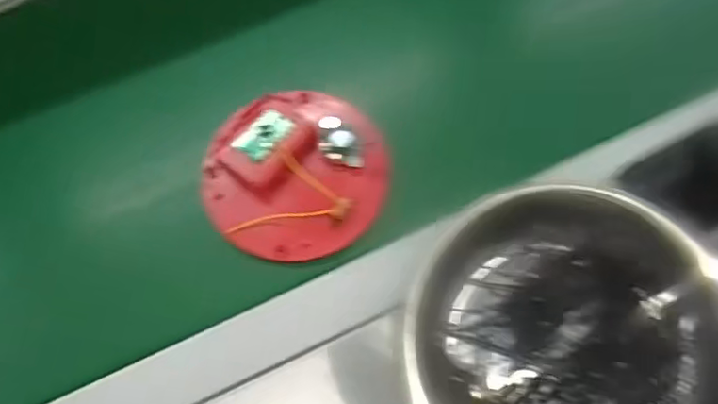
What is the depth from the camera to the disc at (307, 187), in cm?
41.8
